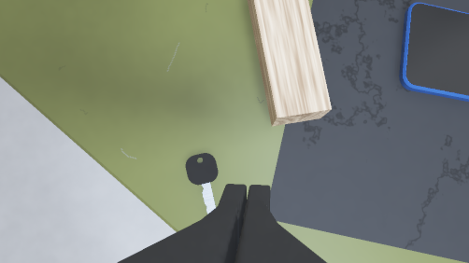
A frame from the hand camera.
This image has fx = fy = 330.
Need the left-right offset of the block at (287, 48) wrt the fingertips. Give it in mm. right 18 mm
What's the horizontal offset of the key at (203, 175) from the tool tip in this view (mm)? left 38 mm
Approach-axis distance from fingertips to the key at (203, 175), please. Give it in mm. 86 mm
How far is it from the fingertips to the spot at pixel (236, 89) (mm)? 122 mm
From the wrist camera, does the spot at pixel (49, 94) show up left or right of the gripper? left
What is the remaining forward travel for the fingers to reach the block at (287, 48) (mm)? 104 mm
